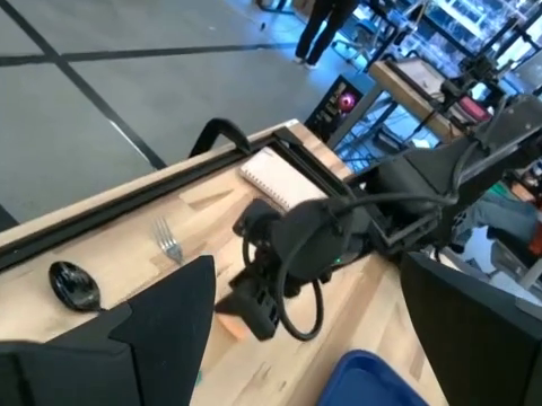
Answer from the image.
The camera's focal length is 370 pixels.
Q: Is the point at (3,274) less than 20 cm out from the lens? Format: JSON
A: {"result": false}
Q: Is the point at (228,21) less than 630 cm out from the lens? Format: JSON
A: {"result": true}
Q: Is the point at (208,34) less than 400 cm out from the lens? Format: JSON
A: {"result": true}
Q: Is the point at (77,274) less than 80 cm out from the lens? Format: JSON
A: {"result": true}
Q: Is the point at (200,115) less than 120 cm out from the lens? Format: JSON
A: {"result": false}
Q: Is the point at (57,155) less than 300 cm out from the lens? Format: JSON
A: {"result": true}
